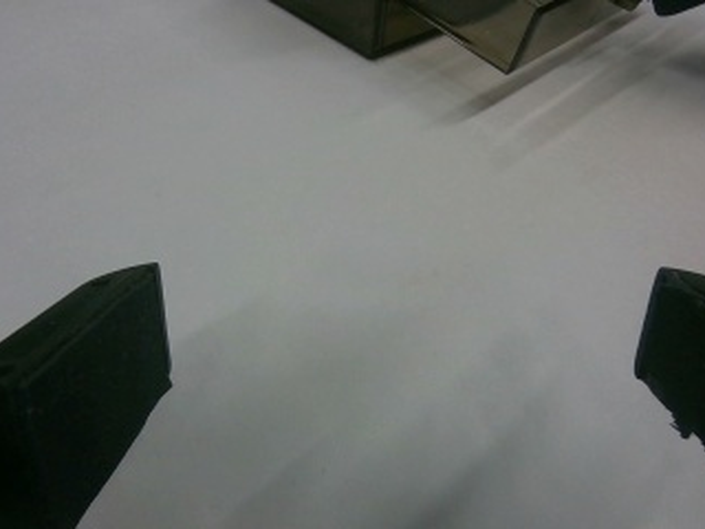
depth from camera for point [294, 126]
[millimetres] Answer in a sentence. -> Point [294, 126] is at a depth of 225 millimetres.
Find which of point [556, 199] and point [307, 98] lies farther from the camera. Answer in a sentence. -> For point [556, 199] versus point [307, 98], the deeper object is point [307, 98].
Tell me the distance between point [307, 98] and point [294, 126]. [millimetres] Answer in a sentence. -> The real-world distance between point [307, 98] and point [294, 126] is approximately 26 millimetres.
